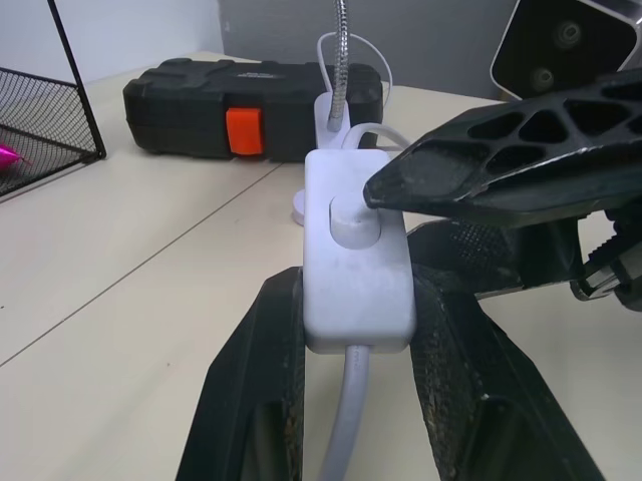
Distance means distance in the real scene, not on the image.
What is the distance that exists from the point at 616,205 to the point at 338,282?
0.054 m

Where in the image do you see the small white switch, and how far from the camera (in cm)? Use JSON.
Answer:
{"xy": [356, 251], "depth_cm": 8.4}

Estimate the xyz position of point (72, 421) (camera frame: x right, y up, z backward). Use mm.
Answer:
(-111, -80, -174)

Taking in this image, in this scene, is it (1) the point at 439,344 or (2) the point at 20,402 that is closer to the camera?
(1) the point at 439,344

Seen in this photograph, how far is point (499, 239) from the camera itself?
130 mm

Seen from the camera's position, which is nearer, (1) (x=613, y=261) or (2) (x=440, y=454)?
(2) (x=440, y=454)

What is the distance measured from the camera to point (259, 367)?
63 millimetres

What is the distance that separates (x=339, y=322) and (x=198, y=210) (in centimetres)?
25.7

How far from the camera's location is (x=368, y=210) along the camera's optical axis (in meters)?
0.084

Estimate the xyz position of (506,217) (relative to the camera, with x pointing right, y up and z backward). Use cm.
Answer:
(3.5, 0.5, -7.4)

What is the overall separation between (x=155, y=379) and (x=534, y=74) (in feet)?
0.680

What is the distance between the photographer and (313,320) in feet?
0.263

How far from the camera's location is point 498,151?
0.233 ft

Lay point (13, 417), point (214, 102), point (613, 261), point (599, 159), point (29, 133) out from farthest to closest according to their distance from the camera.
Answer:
point (29, 133), point (214, 102), point (13, 417), point (613, 261), point (599, 159)

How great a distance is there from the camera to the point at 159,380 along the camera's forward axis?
191mm

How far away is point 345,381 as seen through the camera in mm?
79

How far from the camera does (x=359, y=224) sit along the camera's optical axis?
8.2 centimetres

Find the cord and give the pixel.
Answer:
(345, 422)

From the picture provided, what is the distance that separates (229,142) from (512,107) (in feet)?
1.062
